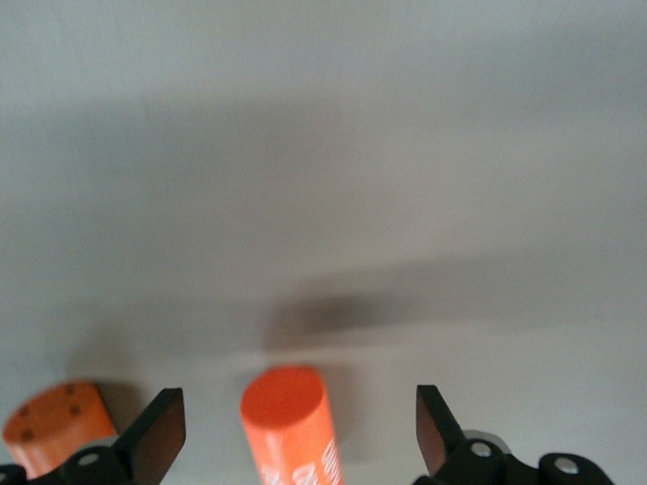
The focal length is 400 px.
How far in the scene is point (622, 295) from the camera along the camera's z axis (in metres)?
0.194

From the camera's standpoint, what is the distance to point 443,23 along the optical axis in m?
0.147

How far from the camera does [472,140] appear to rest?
0.542 feet

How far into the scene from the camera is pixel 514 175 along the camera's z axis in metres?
0.171

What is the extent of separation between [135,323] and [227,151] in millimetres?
113

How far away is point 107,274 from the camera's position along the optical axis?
0.203 m

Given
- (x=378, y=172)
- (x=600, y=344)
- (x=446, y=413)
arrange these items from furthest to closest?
1. (x=600, y=344)
2. (x=378, y=172)
3. (x=446, y=413)

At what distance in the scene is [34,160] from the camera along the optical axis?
17.8 cm

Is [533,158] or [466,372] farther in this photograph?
[466,372]

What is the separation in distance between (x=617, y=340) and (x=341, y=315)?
14.8 centimetres

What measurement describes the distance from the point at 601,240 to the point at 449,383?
109mm

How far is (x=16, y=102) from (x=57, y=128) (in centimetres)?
1.7

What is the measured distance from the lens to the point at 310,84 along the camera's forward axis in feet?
0.520

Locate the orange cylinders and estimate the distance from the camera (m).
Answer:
(288, 419), 0.194 m

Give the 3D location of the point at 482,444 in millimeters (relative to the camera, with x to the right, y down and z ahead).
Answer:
(43, 54, 104)

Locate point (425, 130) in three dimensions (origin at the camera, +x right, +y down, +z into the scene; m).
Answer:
(0.042, -0.047, 0.164)

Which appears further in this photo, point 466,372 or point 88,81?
point 466,372

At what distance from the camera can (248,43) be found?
6.03 inches
